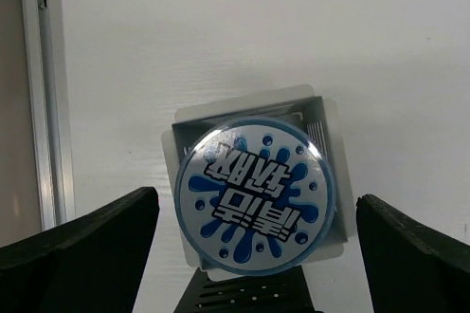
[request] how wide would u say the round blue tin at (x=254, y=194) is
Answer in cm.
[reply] 6.3 cm
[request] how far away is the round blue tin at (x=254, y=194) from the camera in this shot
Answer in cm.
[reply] 14.7 cm
